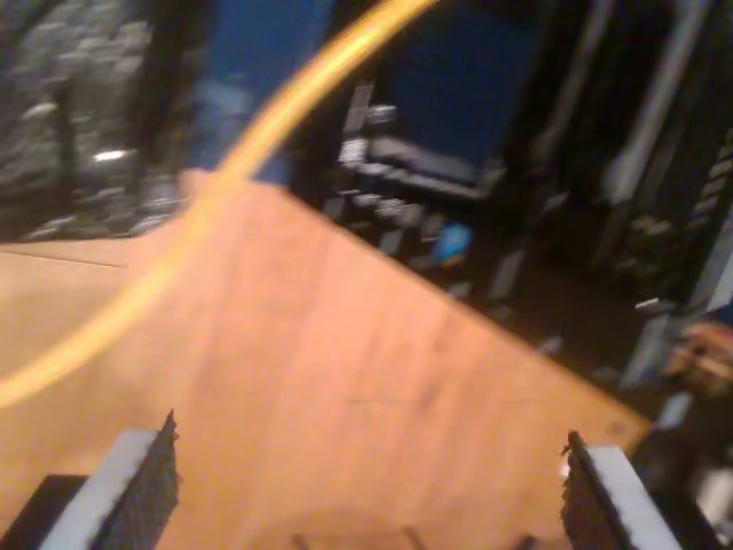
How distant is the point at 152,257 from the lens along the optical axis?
1.000 feet

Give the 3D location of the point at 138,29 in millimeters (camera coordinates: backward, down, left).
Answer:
(-242, -84, 82)

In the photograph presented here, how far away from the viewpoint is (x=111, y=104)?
0.804 ft

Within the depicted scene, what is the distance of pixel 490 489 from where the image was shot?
0.543 metres

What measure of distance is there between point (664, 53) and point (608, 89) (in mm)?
20

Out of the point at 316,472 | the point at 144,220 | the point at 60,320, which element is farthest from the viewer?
the point at 316,472

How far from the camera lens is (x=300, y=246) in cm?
34.6

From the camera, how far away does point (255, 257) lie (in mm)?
336

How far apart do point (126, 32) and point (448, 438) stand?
0.341m

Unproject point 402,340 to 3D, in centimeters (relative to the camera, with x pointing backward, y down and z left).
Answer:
(-41.5, 4.1, -1.6)

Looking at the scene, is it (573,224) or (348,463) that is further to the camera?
(348,463)

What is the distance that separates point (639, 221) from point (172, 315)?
0.207 metres

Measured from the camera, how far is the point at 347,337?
0.390 metres

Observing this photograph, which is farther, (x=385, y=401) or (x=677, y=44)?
(x=385, y=401)

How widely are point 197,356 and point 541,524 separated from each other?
39.8 cm

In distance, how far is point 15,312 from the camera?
0.285m

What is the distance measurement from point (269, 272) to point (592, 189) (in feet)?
0.547

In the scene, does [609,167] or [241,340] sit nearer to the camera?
[609,167]

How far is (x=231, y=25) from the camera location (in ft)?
0.949

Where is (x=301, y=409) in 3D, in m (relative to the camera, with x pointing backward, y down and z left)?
(-0.394, 0.077, 0.041)

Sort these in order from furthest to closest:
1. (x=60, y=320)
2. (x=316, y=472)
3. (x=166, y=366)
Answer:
(x=316, y=472) → (x=166, y=366) → (x=60, y=320)

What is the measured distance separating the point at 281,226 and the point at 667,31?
189 mm

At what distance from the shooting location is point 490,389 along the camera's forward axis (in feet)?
1.597
